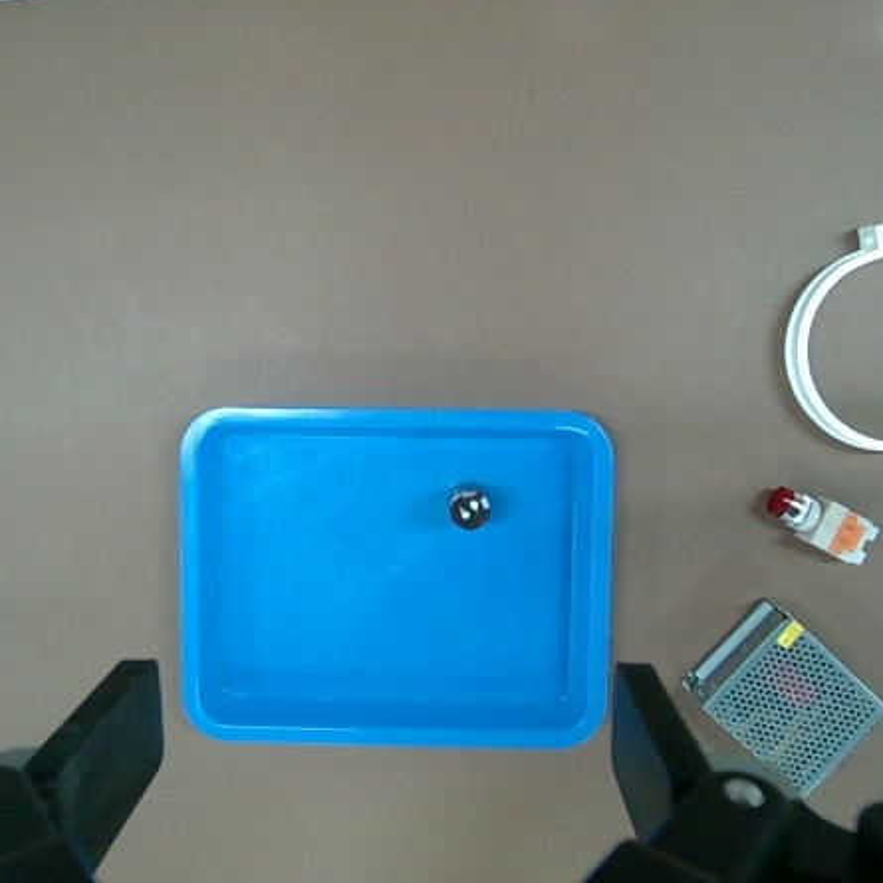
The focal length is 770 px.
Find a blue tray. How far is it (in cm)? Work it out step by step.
Position in the image: (352, 620)
Opposite edges: (183, 574), (608, 580)
Size in pixels = √((608 - 183)² + (580 - 574)²) = 425 px
Actual size ≈ 33.1 cm
Distance = focal length × actual size / size in pixels = 770 × 33.1 / 425 = 60.0 cm
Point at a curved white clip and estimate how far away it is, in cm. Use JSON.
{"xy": [876, 249], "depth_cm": 59.4}
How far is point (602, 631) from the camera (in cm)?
59.9
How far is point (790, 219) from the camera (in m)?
0.615
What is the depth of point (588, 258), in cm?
61.7
